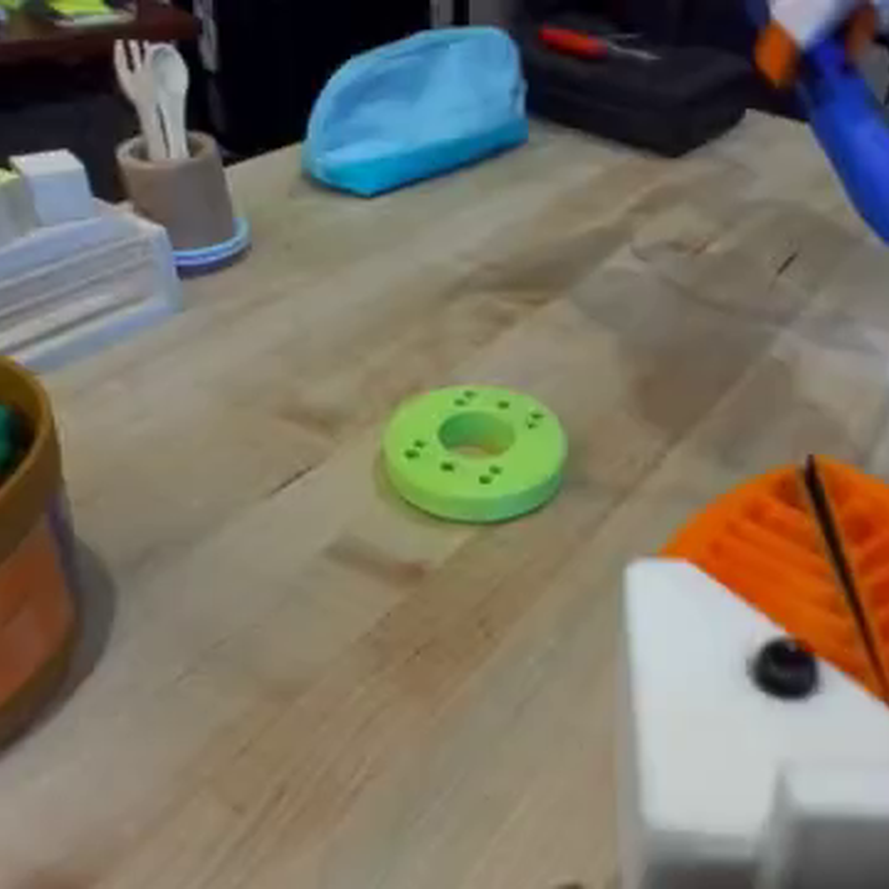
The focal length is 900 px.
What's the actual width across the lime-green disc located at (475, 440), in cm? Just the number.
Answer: 8.5
